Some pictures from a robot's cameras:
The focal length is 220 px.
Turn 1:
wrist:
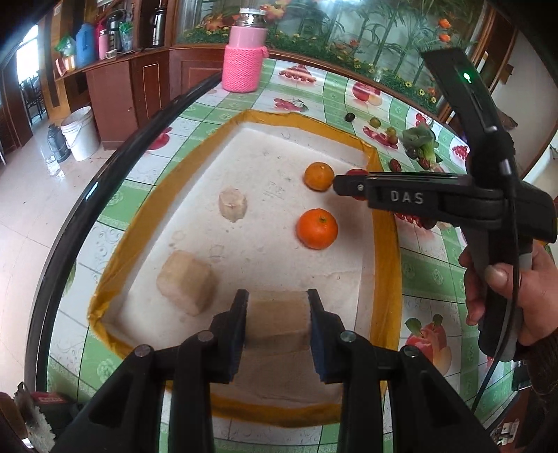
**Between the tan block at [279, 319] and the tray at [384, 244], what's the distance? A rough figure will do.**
12 centimeters.

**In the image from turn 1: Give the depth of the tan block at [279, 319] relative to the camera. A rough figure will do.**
10 centimeters.

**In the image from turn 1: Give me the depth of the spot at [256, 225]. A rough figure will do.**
19 centimeters.

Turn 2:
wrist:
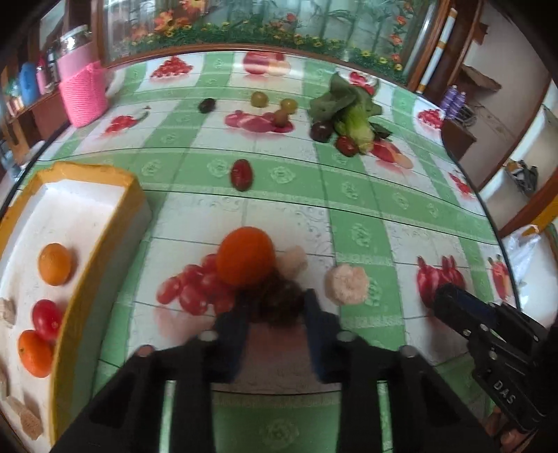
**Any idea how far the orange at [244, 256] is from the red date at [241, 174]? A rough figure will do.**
8 centimeters.

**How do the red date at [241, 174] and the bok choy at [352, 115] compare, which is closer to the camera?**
The red date.

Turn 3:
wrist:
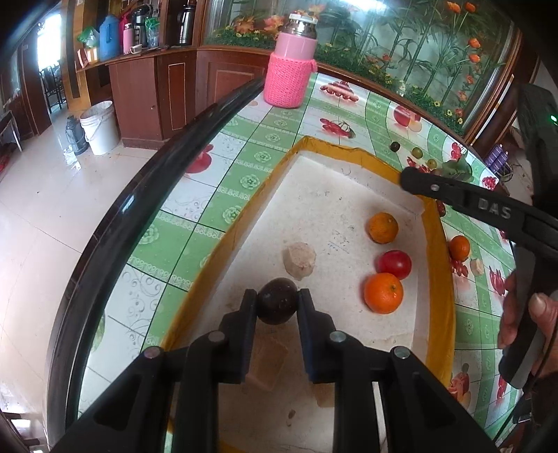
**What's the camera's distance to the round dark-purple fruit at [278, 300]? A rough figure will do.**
11 centimeters.

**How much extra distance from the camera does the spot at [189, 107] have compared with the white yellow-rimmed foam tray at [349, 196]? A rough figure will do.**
88 centimeters.

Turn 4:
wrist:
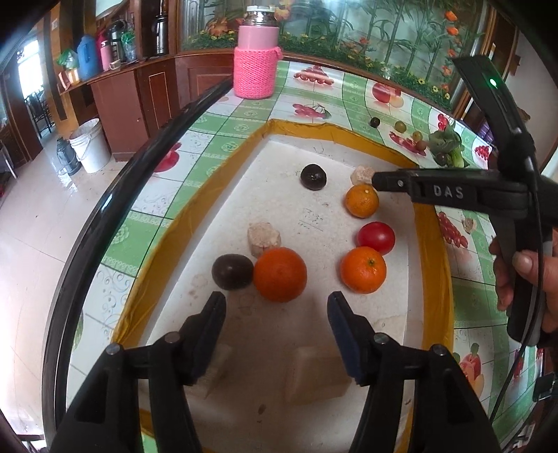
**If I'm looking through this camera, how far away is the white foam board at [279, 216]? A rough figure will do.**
18 centimeters.

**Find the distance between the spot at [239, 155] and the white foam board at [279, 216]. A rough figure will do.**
7 centimeters.

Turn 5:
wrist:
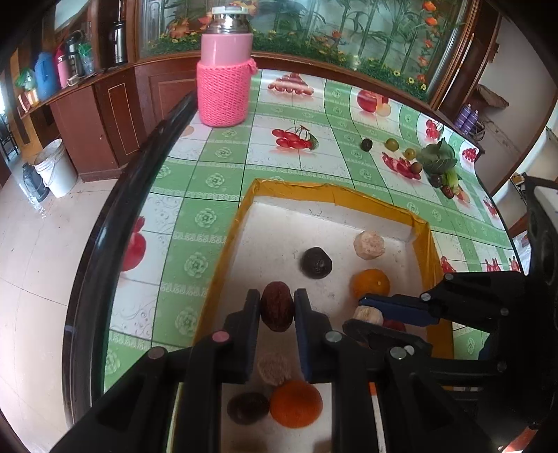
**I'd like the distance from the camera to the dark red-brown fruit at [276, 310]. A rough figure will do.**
11 centimeters.

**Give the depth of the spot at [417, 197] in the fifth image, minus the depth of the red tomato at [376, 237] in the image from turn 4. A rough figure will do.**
12 centimeters.

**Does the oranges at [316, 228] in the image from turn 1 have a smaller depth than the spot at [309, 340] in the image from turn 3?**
Nope.

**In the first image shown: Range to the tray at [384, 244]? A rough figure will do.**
17 centimeters.

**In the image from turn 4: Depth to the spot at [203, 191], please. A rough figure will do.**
14 centimeters.

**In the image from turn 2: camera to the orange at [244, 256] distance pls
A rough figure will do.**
11 centimeters.

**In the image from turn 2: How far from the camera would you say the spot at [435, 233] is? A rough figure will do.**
19 centimeters.

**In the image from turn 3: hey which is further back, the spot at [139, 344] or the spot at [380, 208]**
The spot at [380, 208].

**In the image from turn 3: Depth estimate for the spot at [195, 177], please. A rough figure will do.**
20 centimeters.

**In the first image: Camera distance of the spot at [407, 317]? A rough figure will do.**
17 centimeters.

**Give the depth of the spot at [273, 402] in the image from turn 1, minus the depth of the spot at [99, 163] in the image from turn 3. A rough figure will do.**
-101 centimeters.

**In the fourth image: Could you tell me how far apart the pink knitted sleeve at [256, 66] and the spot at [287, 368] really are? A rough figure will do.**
40 centimeters.

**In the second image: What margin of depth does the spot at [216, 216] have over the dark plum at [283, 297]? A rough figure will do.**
4 centimeters.

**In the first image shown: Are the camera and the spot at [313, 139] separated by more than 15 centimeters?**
Yep.

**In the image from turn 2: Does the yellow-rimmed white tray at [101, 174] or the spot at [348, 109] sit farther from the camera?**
The spot at [348, 109].

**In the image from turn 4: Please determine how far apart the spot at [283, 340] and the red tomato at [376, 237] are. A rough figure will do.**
10 centimeters.

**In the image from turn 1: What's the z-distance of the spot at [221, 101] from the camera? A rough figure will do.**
32 centimeters.

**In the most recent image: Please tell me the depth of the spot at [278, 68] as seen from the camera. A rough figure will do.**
80 centimeters.

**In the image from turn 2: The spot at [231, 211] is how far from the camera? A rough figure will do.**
16 centimeters.

